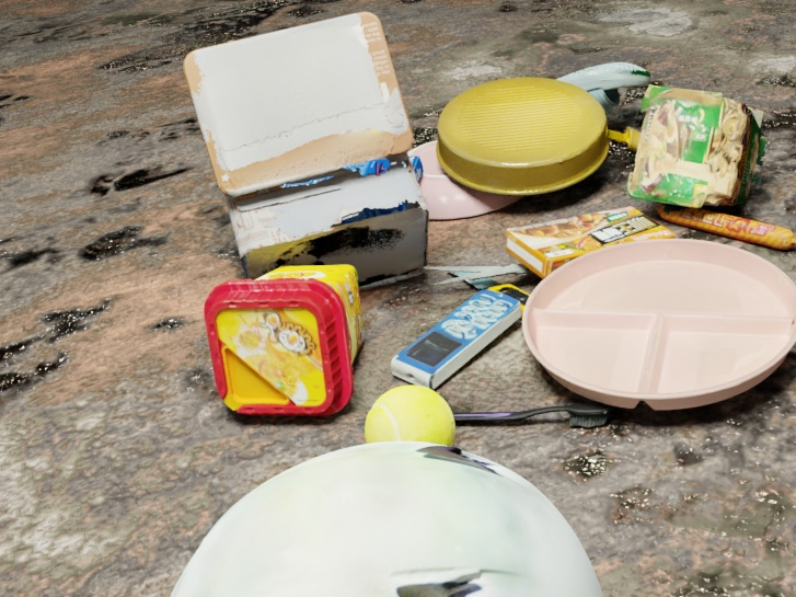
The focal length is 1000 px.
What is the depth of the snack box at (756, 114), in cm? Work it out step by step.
Endpoints: (642, 98), (763, 111)
Actual size ≈ 14.7 cm
Size in pixels = √((763 - 642)² + (111 - 98)²) = 122 px
Distance from the camera = focal length · actual size / size in pixels = 1000 · 14.7 / 122 = 120.5 cm
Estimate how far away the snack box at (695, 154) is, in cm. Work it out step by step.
Endpoints: (637, 146), (764, 146)
Actual size ≈ 13.3 cm
Size in pixels = 764 - 637 = 127 px
Distance from the camera = focal length · actual size / size in pixels = 1000 · 13.3 / 127 = 104.7 cm
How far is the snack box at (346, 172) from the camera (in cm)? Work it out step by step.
Endpoints: (280, 190), (420, 158)
Actual size ≈ 15.9 cm
Size in pixels = √((420 - 280)² + (190 - 158)²) = 144 px
Distance from the camera = focal length · actual size / size in pixels = 1000 · 15.9 / 144 = 110.4 cm
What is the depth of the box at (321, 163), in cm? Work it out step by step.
Endpoints: (303, 24), (366, 282)
Actual size ≈ 24.3 cm
Size in pixels = √((366 - 303)² + (282 - 24)²) = 266 px
Distance from the camera = focal length · actual size / size in pixels = 1000 · 24.3 / 266 = 91.4 cm
